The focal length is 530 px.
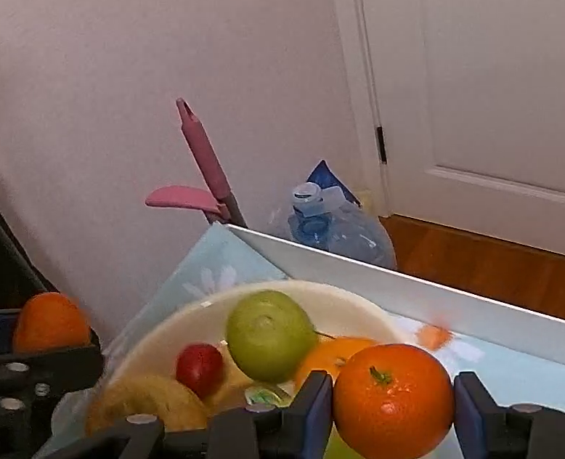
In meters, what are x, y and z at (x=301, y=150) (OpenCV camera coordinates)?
(0.043, -0.187, 1.283)

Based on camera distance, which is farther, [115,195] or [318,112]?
[318,112]

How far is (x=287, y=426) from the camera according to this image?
102mm

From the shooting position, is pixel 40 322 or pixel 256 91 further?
pixel 256 91

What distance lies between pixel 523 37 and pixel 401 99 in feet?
1.23

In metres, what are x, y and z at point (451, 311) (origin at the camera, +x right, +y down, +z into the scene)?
(0.102, 0.050, 0.317)

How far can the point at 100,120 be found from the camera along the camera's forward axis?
2.715ft

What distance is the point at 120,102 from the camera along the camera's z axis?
33.47 inches

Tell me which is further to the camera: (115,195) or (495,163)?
(495,163)

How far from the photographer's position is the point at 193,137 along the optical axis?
527 millimetres

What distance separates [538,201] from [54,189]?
1.10 metres

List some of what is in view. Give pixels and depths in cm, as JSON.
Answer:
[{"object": "bright orange", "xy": [393, 401], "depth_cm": 12.3}, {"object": "bowl", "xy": [353, 311], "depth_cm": 32.5}]

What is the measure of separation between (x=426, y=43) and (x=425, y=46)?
11mm

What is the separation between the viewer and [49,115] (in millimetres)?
750

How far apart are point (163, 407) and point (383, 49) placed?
1156mm

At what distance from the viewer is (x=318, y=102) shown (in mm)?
1286

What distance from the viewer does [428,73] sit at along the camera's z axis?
1218 millimetres

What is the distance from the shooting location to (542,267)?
4.282 ft
